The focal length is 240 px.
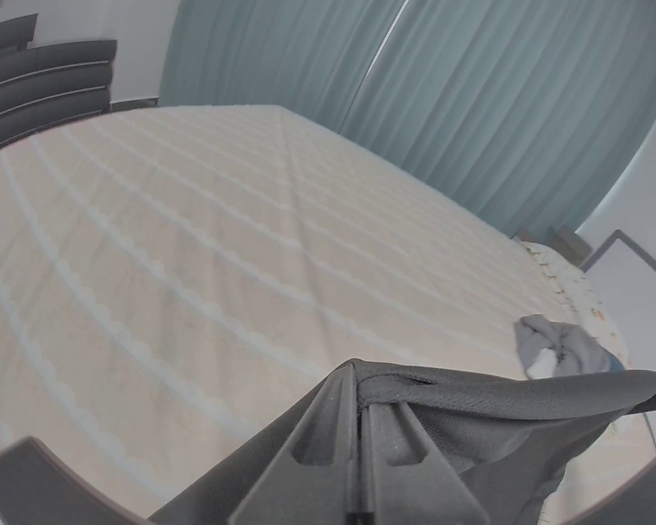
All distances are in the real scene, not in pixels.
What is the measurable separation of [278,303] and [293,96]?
4.728ft

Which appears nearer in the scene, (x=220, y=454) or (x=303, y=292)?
(x=220, y=454)

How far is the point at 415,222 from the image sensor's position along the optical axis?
60.7 centimetres

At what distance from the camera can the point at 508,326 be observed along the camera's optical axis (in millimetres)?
411

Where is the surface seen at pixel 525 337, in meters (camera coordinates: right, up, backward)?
(0.395, -0.158, -0.373)

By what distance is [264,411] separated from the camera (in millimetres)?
182

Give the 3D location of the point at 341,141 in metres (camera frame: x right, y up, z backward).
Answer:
(0.049, 0.515, -0.945)

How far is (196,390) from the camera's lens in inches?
6.86

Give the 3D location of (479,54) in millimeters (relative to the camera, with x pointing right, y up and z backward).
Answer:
(750, 1077, -806)

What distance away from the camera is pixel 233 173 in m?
0.429

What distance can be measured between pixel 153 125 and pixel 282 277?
0.533 meters

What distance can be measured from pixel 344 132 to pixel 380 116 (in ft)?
0.763

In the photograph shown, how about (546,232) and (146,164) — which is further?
(546,232)

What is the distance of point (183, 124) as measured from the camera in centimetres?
51.4

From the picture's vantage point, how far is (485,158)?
1.096 metres

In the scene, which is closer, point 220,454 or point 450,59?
point 220,454

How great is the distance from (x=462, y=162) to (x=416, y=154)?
276mm

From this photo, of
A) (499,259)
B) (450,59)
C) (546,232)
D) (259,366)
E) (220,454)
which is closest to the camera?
(220,454)

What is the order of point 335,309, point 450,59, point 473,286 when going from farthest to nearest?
point 450,59 > point 473,286 > point 335,309

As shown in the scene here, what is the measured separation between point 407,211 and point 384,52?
1.025 meters

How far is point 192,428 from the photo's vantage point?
0.499 ft

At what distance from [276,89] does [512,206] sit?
5.372 feet

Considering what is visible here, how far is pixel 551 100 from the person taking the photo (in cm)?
76.9
